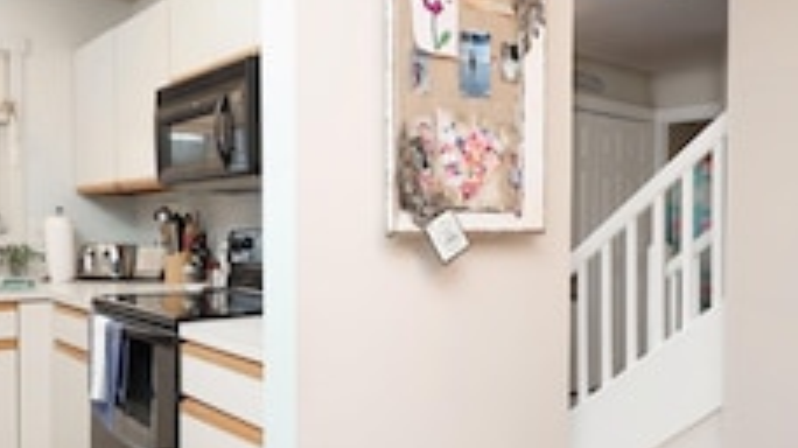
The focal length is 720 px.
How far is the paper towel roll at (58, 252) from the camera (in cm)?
356.2
